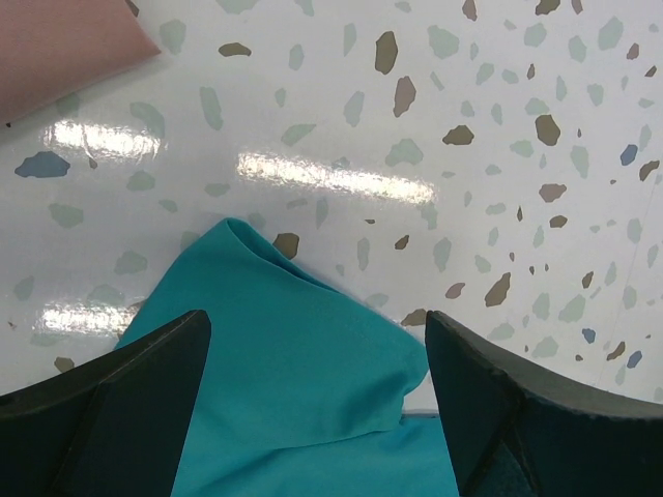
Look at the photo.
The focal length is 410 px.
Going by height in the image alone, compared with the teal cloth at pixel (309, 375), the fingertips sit higher.
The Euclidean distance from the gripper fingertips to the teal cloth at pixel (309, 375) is 8.9 cm.
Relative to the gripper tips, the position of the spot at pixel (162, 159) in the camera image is higher.
